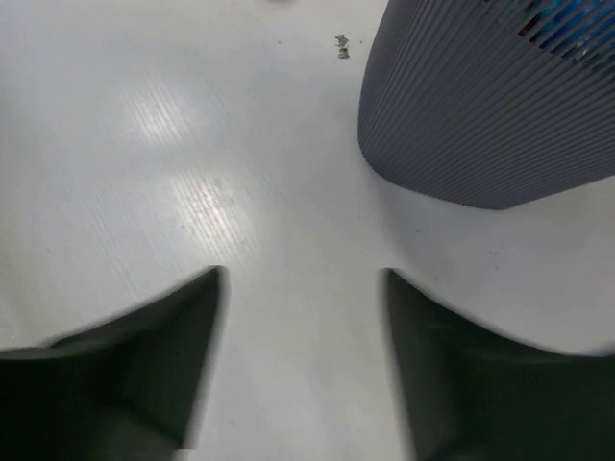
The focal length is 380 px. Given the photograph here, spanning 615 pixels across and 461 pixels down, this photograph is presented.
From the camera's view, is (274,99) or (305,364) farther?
(274,99)

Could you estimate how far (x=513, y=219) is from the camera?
38.0cm

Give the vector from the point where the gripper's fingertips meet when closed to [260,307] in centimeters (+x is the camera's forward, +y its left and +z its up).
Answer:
(16.1, 4.0, -4.7)

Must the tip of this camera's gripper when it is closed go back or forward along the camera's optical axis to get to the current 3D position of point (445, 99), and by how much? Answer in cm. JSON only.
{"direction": "forward", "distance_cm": 8.6}

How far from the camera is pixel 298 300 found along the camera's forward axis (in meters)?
0.318

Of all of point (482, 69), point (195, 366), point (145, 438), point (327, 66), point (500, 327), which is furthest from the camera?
point (327, 66)

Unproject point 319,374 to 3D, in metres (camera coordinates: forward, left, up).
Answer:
(0.307, -0.003, -0.119)

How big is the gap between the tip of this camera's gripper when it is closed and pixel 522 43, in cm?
15.0

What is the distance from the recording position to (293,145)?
1.154ft

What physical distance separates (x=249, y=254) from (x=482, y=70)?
0.216 m

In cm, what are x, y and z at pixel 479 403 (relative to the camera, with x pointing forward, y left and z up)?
(5.8, -2.5, -2.7)

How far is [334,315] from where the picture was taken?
321 millimetres

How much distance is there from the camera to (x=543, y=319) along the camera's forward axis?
36.0cm

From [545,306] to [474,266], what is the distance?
83mm

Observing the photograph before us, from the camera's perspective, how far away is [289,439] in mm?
290

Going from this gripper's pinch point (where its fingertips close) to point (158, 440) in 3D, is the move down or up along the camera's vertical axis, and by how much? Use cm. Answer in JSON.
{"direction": "down", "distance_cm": 3.0}

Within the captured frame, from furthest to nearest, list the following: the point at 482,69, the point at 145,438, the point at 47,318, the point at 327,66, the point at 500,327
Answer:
the point at 327,66 → the point at 500,327 → the point at 47,318 → the point at 482,69 → the point at 145,438

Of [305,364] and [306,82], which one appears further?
[306,82]

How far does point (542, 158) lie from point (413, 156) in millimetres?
92

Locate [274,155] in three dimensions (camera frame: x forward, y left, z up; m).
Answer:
(0.345, 0.038, 0.066)

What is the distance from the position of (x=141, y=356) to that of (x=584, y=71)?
21.3 cm

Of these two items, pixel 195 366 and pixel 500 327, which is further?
pixel 500 327

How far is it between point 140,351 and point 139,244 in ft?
0.817

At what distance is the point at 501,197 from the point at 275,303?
21.8cm

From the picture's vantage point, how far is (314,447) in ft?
0.960

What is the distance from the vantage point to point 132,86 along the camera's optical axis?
0.334 meters

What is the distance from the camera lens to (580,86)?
0.597ft
